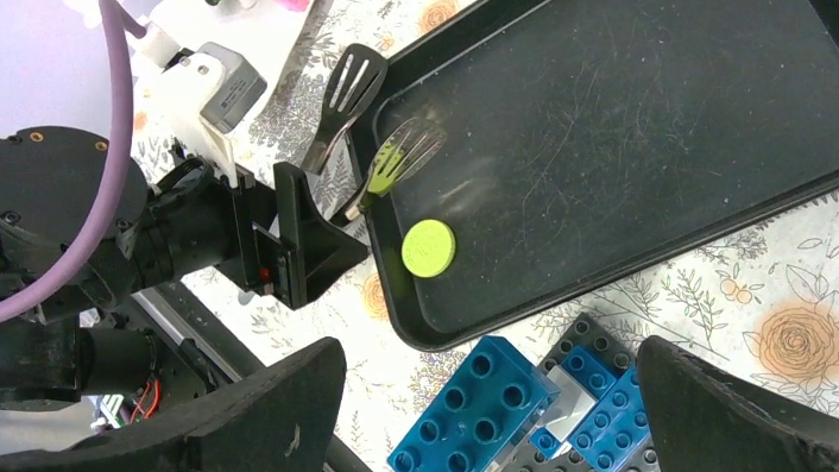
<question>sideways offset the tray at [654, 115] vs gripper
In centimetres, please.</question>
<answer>10.8 centimetres to the right</answer>
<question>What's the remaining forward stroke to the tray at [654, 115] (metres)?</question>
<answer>0.222 metres</answer>
